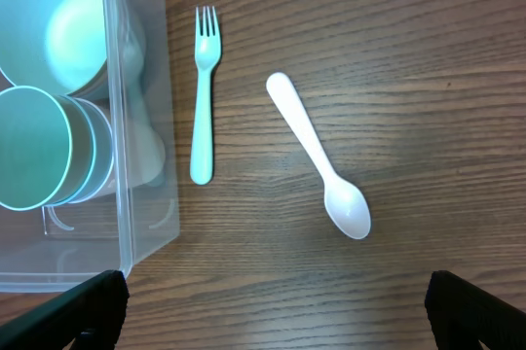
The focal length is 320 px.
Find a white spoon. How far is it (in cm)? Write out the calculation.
Position in the image: (345, 200)
Opposite edges: (279, 72), (362, 237)
Span in the image = √((362 - 279)² + (237 - 72)²) = 185 px
Actual span ≈ 15.8 cm
Depth = focal length · actual span / span in the image = 320 · 15.8 / 185 = 27.3 cm
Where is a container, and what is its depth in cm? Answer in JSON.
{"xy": [109, 227], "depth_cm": 32.4}
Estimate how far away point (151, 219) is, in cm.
28.0
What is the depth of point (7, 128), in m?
0.21
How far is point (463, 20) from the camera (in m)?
0.25
